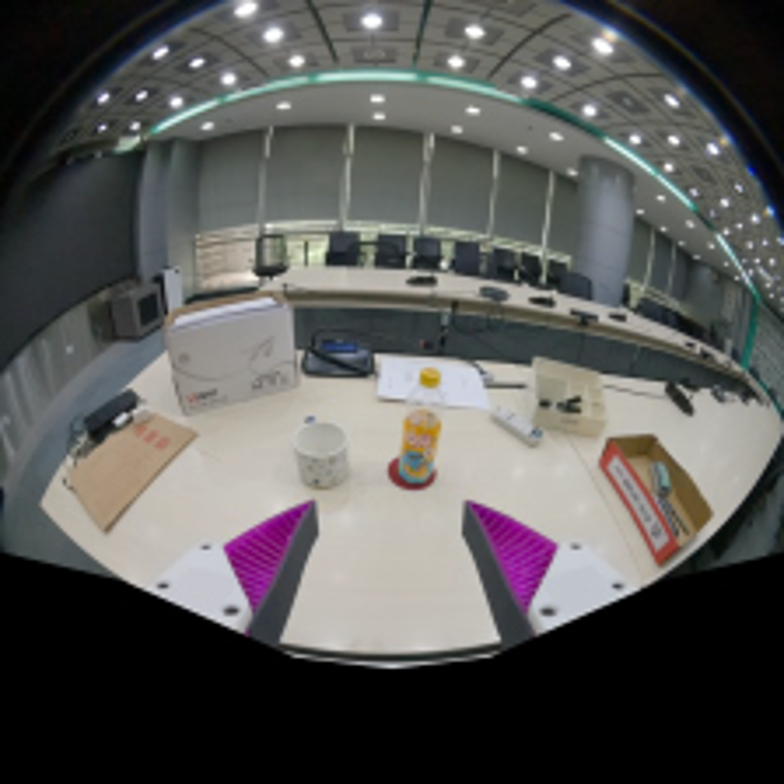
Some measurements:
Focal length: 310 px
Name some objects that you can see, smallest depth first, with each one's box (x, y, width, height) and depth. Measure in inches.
1. orange juice bottle: [399, 368, 45, 115]; 18.3 in
2. white mug: [294, 424, 56, 66]; 18.6 in
3. white cardboard box: [164, 294, 134, 119]; 24.6 in
4. white remote control: [490, 406, 52, 42]; 25.5 in
5. white paper sheet: [378, 357, 112, 53]; 33.0 in
6. black office chair: [556, 270, 36, 31]; 119.5 in
7. black office chair: [326, 231, 34, 35]; 174.4 in
8. black office chair: [252, 234, 38, 46]; 179.2 in
9. black office chair: [374, 234, 32, 36]; 179.7 in
10. black office chair: [452, 242, 31, 34]; 192.9 in
11. black office chair: [413, 234, 31, 36]; 193.1 in
12. black office chair: [486, 248, 32, 36]; 200.7 in
13. black office chair: [546, 259, 21, 28]; 221.7 in

